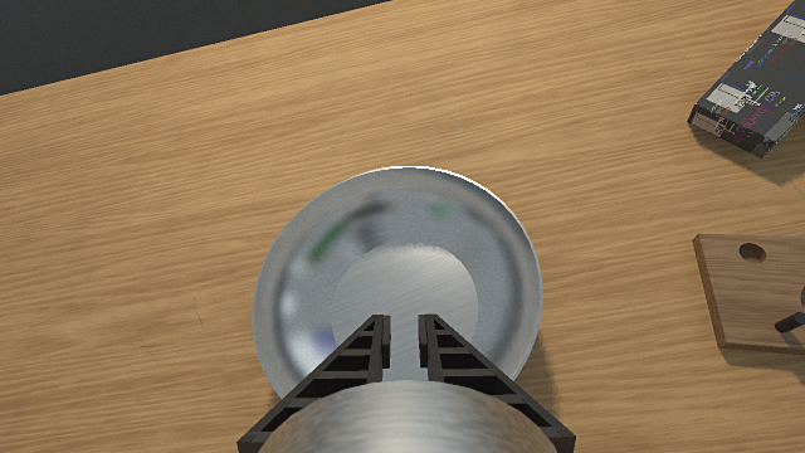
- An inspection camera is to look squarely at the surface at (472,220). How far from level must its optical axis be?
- 44 degrees.
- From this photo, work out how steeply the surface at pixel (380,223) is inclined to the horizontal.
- 35 degrees.
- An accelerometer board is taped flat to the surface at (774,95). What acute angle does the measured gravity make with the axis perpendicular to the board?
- 16 degrees.
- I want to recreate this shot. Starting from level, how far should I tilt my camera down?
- 58 degrees.
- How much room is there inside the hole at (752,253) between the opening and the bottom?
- 0.7 centimetres.
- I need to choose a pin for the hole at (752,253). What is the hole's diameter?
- 1.3 centimetres.
